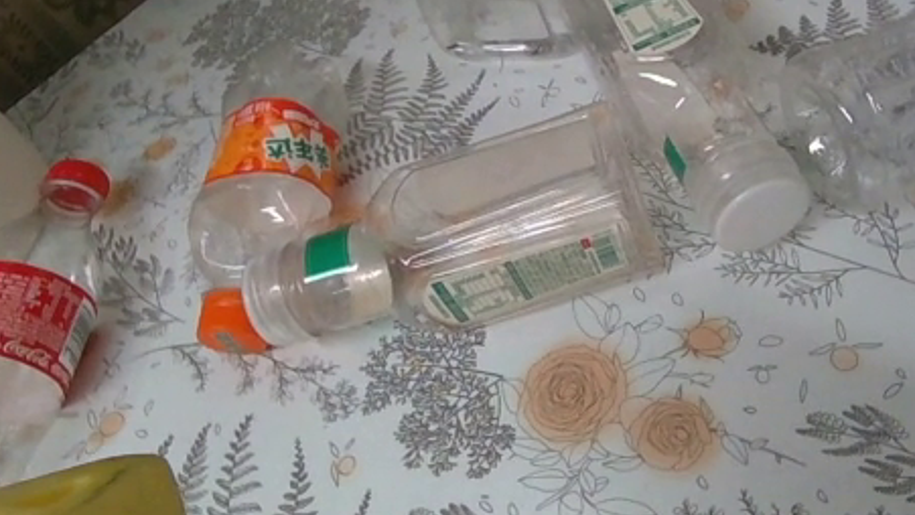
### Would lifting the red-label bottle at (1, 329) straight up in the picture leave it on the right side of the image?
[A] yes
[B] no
[B]

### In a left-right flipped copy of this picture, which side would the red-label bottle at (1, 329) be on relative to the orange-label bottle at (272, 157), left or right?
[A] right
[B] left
[A]

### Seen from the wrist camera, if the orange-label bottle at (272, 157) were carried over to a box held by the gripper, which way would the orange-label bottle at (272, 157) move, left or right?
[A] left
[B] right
[B]

